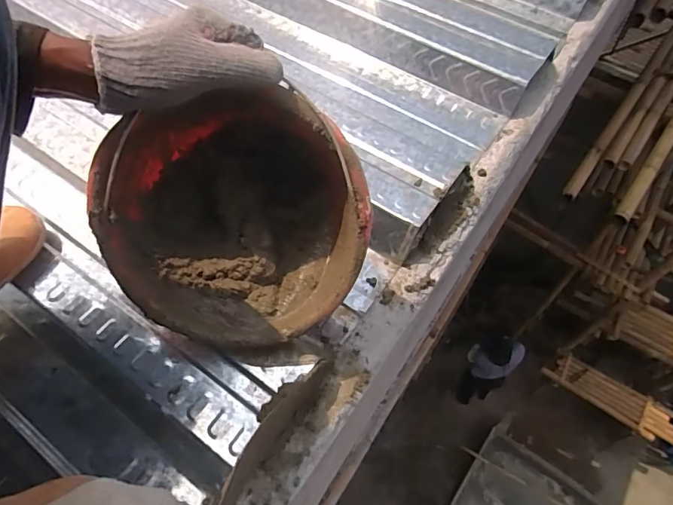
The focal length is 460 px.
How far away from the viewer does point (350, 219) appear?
1.402 feet

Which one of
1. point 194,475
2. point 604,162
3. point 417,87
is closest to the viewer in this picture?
point 194,475

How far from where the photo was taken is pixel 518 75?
0.696m

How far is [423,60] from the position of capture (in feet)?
2.471

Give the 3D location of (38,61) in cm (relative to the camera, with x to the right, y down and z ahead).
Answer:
(-21.9, -14.0, 33.6)

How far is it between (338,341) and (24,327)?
0.361m

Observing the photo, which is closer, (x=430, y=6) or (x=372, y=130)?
(x=372, y=130)

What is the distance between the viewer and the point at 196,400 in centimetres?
43.8

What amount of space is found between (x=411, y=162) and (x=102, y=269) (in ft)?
1.311

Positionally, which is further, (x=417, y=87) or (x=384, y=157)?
(x=417, y=87)

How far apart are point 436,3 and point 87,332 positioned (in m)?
0.753

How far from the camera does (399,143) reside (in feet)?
2.042

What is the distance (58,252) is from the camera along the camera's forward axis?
1.707 feet

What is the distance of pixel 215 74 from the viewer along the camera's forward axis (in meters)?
0.349

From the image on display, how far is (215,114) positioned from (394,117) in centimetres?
34.7

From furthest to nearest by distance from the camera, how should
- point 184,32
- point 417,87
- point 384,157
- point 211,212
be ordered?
point 417,87 > point 384,157 > point 211,212 > point 184,32

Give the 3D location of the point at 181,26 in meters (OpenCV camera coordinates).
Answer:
(-0.119, -0.174, 0.352)

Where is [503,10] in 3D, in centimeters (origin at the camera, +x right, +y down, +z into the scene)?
(31.7, -46.1, 87.2)

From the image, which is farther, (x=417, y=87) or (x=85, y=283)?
(x=417, y=87)

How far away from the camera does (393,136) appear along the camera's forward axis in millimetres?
627

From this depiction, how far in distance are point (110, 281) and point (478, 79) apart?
1.979 ft

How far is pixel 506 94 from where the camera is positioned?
2.308ft

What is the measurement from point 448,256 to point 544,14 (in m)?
0.581
